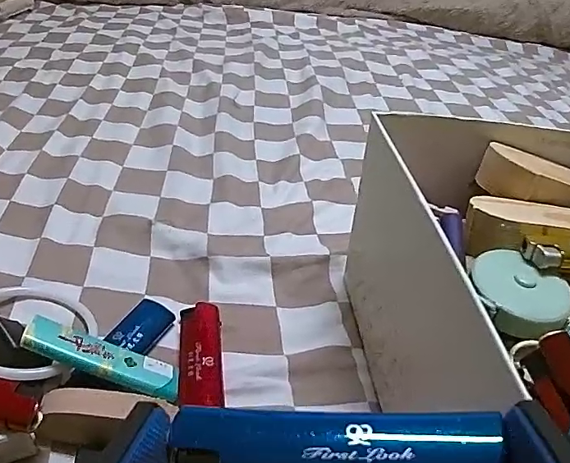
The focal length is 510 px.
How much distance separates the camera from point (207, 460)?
0.11m

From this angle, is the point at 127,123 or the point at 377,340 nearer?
the point at 377,340

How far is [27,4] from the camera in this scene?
750 mm

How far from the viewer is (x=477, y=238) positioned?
9.10 inches

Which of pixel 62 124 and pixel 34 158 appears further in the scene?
pixel 62 124

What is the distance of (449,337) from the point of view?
0.17 m

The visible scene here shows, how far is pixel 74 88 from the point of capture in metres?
0.52

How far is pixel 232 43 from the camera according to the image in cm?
69.0

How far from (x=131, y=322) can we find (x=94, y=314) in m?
0.03

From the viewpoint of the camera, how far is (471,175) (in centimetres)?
29.1

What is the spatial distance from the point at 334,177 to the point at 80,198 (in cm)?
21.0

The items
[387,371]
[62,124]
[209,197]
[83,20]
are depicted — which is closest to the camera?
[387,371]

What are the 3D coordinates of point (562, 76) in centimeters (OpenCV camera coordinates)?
(49.7, -29.6, 79.5)

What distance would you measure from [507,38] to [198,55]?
0.66 meters

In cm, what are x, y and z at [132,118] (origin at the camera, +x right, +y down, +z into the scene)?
(-15.3, -11.4, 48.3)

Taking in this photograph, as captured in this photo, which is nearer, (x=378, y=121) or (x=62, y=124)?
(x=378, y=121)

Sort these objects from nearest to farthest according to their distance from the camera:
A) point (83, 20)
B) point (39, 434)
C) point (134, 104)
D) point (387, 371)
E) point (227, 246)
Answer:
point (39, 434)
point (387, 371)
point (227, 246)
point (134, 104)
point (83, 20)

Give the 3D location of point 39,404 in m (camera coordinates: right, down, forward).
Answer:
(-0.107, 0.071, 0.190)

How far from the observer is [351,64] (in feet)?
2.15

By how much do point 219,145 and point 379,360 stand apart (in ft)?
0.89

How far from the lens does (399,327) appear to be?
0.22m

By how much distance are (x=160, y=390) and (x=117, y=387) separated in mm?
21

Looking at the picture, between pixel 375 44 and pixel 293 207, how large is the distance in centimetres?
47.7
